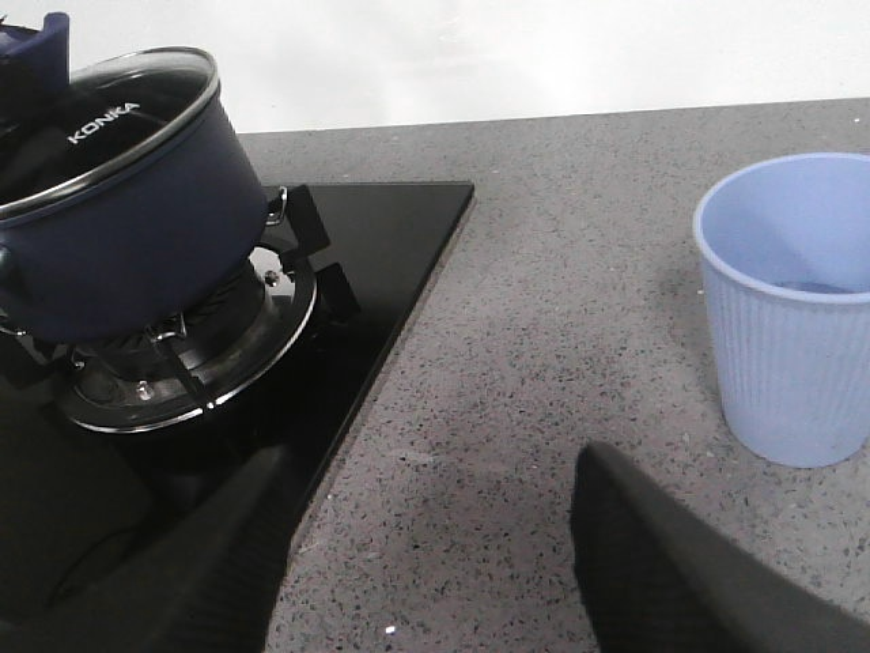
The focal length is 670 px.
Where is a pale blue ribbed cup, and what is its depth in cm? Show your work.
Pixel: (783, 225)
Endpoints: (781, 158), (781, 463)
Size in pixels = 463 - 158 = 305 px
True size ≈ 12.2 cm
Depth = focal length * true size / size in pixels = 670 * 12.2 / 305 = 26.8 cm
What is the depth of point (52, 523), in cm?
34.4
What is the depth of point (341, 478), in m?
0.331
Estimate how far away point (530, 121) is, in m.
0.546
